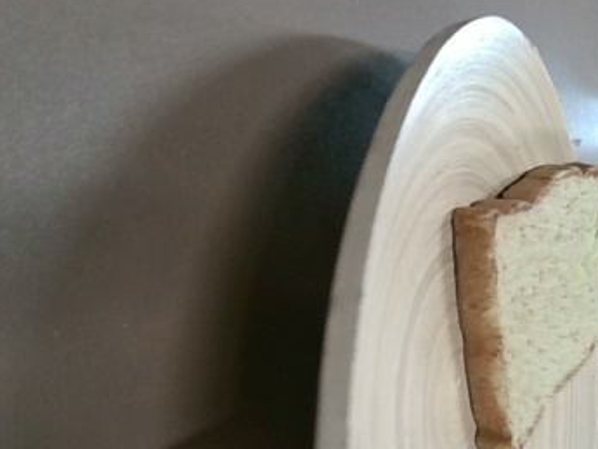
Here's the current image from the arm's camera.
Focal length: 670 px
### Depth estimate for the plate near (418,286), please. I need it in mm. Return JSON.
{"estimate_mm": 239}

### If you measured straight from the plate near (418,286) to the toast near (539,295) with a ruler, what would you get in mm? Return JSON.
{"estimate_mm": 86}

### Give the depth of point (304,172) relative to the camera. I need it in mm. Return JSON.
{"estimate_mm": 234}

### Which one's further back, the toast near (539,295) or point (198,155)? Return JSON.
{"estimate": "toast near (539,295)"}

